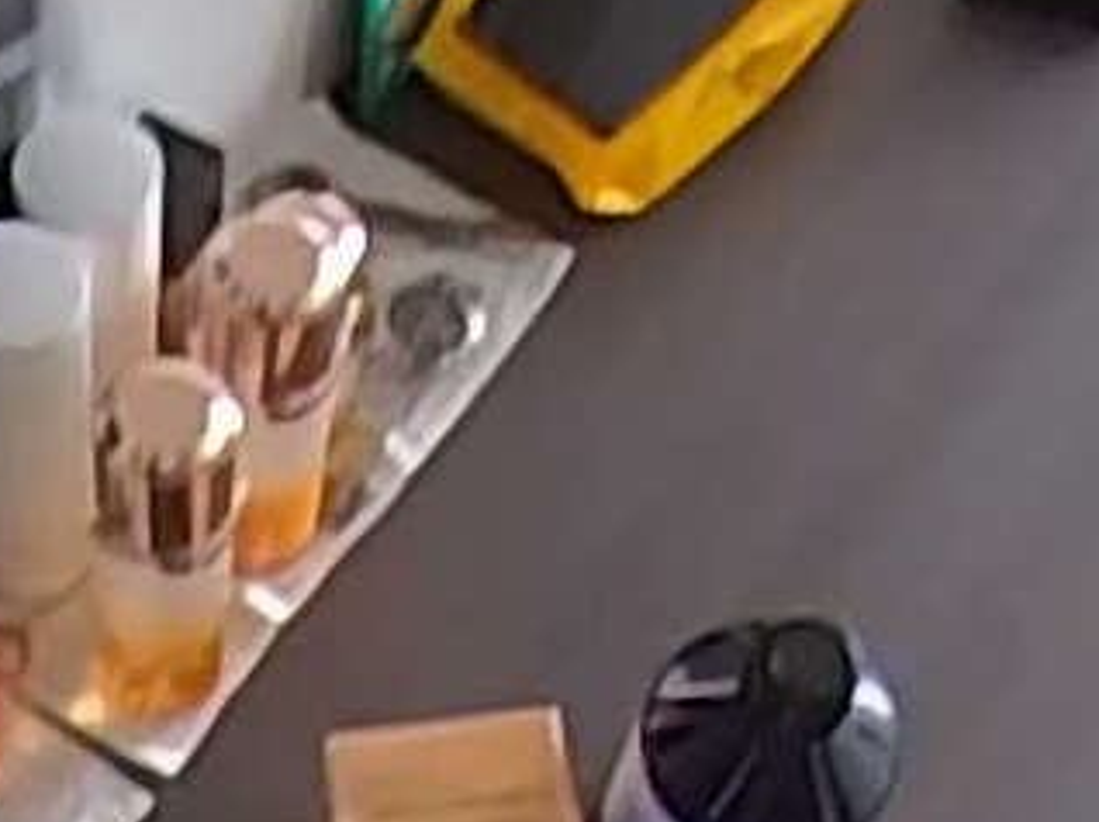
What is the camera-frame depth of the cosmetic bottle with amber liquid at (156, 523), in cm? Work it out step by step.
Edge pixels: (175, 357), (156, 732)
Actual size across the view ≈ 12.1 cm
Size in the image = √((175 - 156)² + (732 - 357)²) = 375 px
Focal length ≈ 2660 px
Distance = focal length · actual size / size in the image = 2660 · 12.1 / 375 = 85.8 cm
